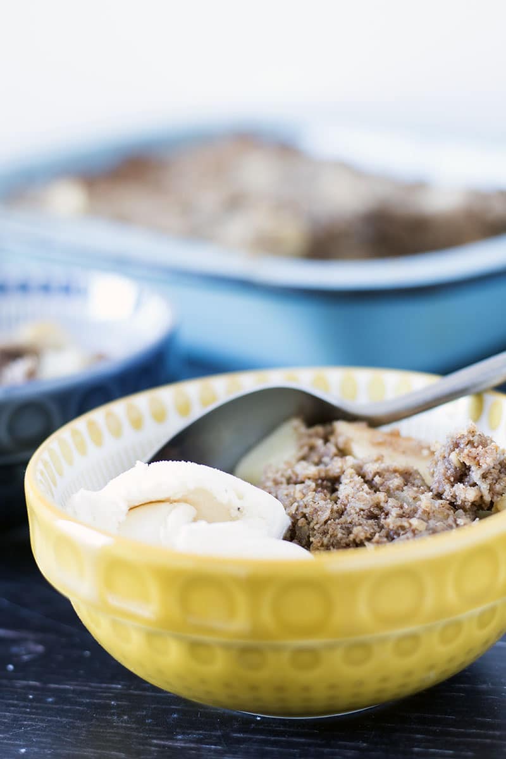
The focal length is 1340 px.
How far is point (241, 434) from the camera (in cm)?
38.9
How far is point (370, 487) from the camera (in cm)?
34.9
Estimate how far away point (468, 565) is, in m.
0.292
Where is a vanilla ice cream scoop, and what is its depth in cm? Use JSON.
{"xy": [189, 512], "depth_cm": 33.1}
